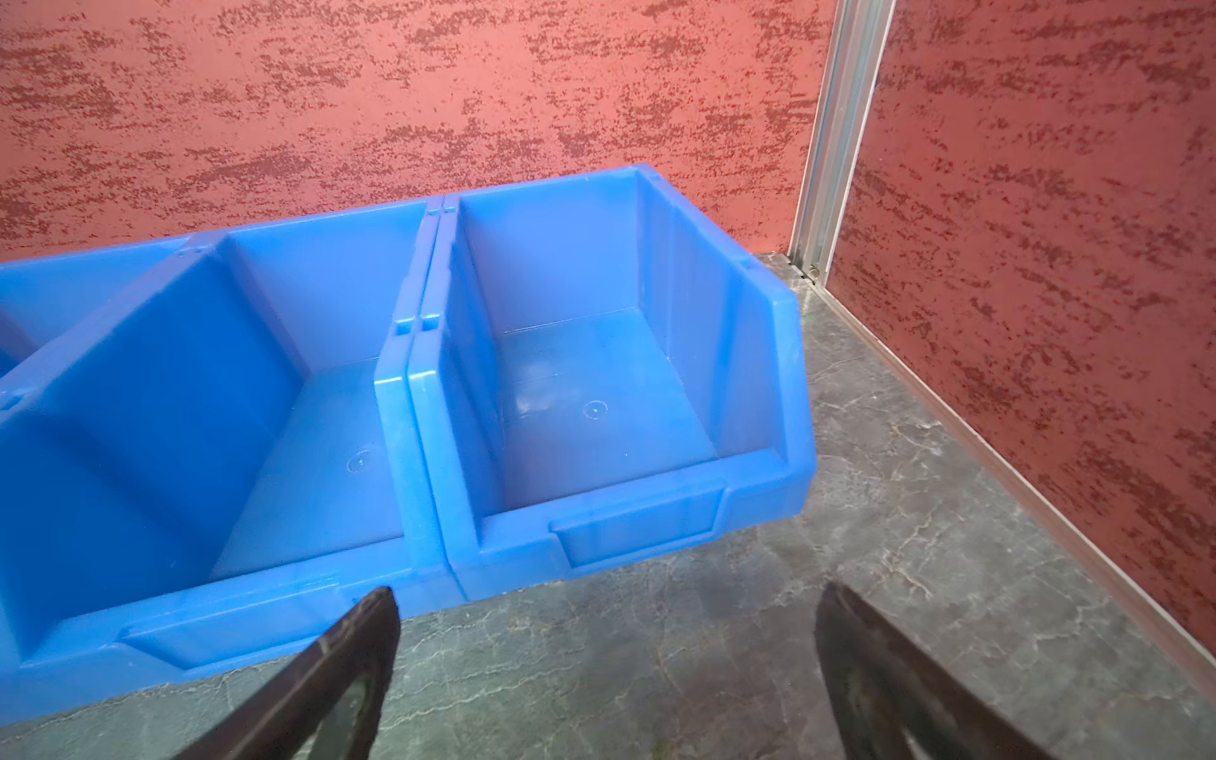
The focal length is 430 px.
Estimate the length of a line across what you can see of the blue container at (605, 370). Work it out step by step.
Real size ≈ 15.0 cm
Edges: (415, 408), (799, 320)
Apparent size = √((799 − 415)² + (408 − 320)²) = 394 px
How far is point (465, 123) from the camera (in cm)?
38.0
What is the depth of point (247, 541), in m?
0.233
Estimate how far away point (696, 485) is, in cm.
17.4
